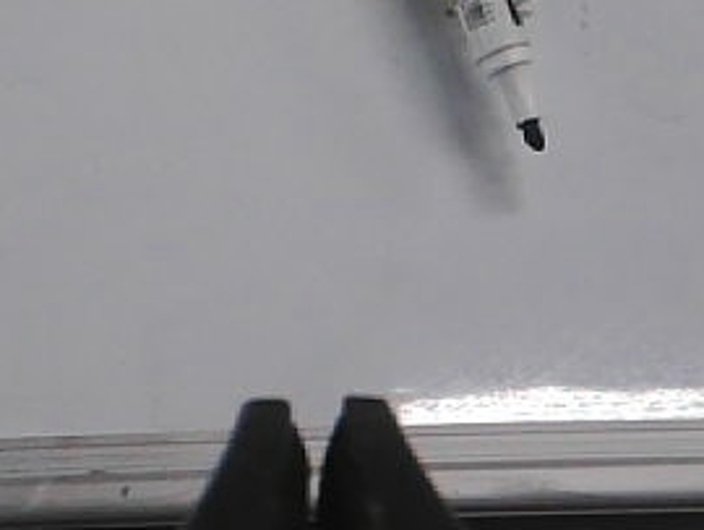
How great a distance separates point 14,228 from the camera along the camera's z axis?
324 millimetres

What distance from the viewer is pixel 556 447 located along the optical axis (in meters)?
0.321

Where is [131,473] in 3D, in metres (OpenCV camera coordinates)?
(-0.053, 0.049, 0.314)

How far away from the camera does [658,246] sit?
330mm

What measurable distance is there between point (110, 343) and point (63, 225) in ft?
0.106

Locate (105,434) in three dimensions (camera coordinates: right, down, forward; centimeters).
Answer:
(-6.0, 4.1, 31.6)

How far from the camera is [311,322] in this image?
0.324 meters

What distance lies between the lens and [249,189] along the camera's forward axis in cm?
32.9

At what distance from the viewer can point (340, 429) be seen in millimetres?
108

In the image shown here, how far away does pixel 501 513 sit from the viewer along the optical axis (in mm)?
317

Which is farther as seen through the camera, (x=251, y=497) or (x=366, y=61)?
(x=366, y=61)

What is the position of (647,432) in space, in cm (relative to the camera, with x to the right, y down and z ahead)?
(7.2, 4.0, 32.3)

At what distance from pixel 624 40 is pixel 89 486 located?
0.177 m

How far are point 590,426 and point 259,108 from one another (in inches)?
4.53

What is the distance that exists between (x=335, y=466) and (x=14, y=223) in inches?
9.39

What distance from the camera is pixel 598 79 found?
338 millimetres

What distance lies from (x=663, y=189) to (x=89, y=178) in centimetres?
14.7

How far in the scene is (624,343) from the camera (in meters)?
0.326

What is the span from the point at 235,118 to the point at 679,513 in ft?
0.477

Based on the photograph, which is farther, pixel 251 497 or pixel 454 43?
pixel 454 43
